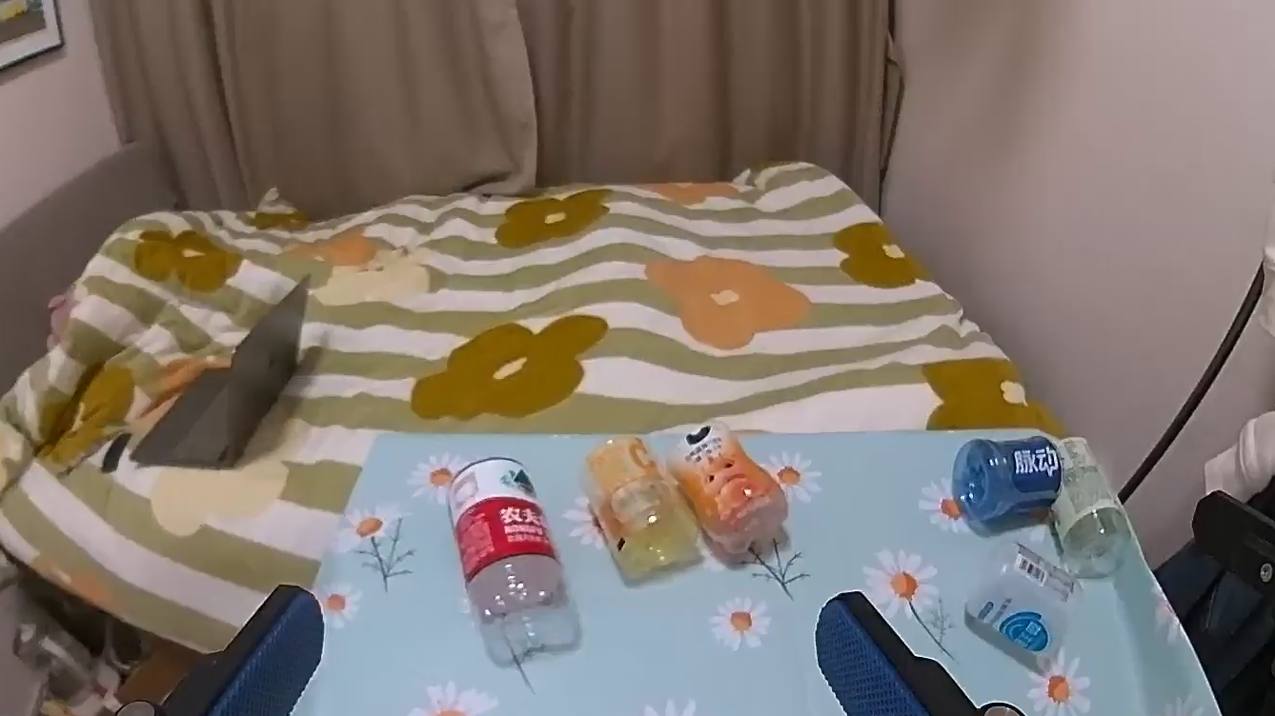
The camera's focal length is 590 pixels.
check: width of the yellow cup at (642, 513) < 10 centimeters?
yes
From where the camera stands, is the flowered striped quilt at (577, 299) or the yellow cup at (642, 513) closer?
the yellow cup
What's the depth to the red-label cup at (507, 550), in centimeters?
35.3 centimeters
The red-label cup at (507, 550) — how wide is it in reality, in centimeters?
6.0 centimeters
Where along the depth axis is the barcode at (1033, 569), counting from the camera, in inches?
11.6 inches
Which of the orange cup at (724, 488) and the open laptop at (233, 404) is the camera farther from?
the open laptop
